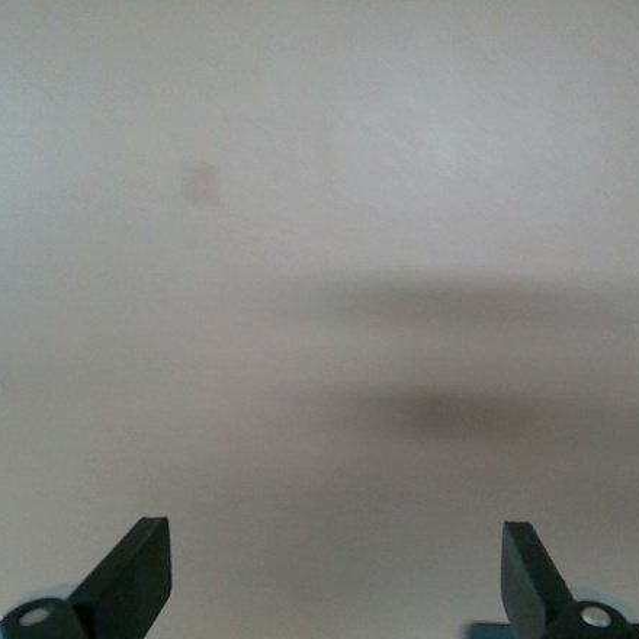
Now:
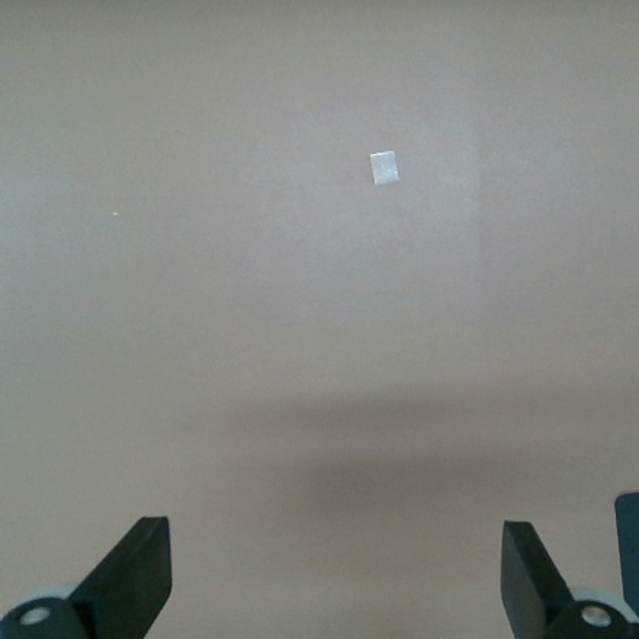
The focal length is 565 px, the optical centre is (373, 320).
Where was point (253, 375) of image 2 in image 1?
[39, 421]
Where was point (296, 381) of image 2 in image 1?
[89, 435]
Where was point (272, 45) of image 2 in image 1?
[55, 0]
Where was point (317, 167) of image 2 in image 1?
[113, 175]
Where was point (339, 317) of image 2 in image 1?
[138, 367]
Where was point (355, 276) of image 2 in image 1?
[157, 320]
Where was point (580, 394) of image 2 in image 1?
[428, 500]
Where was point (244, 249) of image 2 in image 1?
[26, 270]
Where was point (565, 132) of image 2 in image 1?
[439, 160]
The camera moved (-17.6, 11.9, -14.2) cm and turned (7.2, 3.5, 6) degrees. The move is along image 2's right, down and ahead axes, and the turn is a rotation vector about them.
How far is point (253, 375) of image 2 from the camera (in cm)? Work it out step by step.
In image 1: (39, 421)
Lens distortion: small
With the camera's turn undone = (39, 421) rotated by (-7.2, -3.5, -6) degrees = (-5, 541)
Parallax in x = -5 − 253 = -258 px
Pixels from centre = -5 − 373 = -378 px
Depth = (focal length × move right − pixels from centre × move ahead) / parallax = (565 × (-17.6) − (-378) × (-14.2)) / (-258) = (-9944 − 5367.6) / (-258) = -15311.6 / (-258) = 59.3 cm
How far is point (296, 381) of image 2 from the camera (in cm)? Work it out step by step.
In image 1: (89, 435)
Lens distortion: small
With the camera's turn undone = (89, 435) rotated by (-7.2, -3.5, -6) degrees = (51, 550)
Parallax in x = 51 − 296 = -245 px
Pixels from centre = 51 − 373 = -322 px
Depth = (focal length × move right − pixels from centre × move ahead) / parallax = (565 × (-17.6) − (-322) × (-14.2)) / (-245) = (-9944 − 4572.4) / (-245) = -14516.4 / (-245) = 59.3 cm
